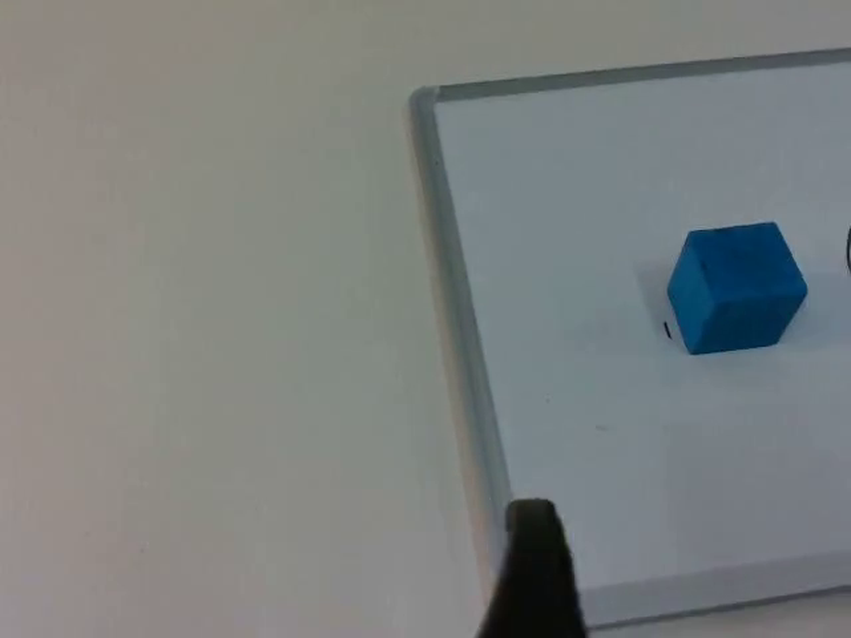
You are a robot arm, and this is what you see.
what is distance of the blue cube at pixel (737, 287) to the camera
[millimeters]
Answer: That's 413 mm.
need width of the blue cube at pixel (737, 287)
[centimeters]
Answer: Around 7.4 cm across.
